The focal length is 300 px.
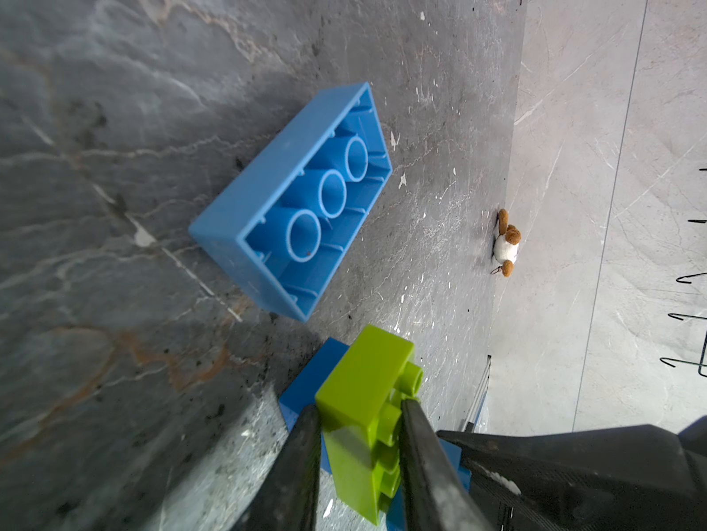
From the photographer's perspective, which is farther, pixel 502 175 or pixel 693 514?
pixel 502 175

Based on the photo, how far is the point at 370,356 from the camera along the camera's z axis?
98mm

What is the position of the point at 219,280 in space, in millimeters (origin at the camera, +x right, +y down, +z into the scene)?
(-37, 4, 84)

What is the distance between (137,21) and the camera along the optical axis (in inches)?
2.35

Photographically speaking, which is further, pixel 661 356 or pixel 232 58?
pixel 661 356

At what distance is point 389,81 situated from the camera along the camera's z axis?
0.146 metres

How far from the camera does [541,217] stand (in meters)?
0.605

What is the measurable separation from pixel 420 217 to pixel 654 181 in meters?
0.577

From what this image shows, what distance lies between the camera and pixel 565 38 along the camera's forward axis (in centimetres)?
53.1

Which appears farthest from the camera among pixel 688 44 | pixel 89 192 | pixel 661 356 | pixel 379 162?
pixel 661 356

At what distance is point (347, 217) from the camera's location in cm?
9.8

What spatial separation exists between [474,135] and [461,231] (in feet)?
0.310

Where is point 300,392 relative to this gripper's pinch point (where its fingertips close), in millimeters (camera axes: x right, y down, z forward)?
(-21, -3, 14)

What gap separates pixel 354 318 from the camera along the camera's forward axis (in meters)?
0.148

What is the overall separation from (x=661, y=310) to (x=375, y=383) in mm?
706

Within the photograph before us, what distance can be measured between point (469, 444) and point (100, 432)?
0.377ft

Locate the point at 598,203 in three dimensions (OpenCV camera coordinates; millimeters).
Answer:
(468, -112, 551)

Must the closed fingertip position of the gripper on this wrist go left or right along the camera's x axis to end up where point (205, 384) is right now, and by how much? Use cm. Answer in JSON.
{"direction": "left", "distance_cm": 4.4}

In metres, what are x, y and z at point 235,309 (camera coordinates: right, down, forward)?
(-0.035, 0.012, 0.090)

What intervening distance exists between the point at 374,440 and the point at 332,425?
0.014m

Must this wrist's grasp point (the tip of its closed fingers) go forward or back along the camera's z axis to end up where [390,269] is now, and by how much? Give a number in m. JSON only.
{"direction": "forward", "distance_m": 0.079}

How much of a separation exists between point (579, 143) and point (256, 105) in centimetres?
67.8

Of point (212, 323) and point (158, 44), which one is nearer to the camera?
point (158, 44)

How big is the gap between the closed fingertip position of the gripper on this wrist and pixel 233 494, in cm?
4.7

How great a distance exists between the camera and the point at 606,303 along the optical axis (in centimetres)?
57.1

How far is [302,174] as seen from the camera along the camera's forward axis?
73 millimetres

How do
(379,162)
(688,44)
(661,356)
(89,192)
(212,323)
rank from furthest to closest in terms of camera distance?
(661,356) > (688,44) > (379,162) > (212,323) > (89,192)
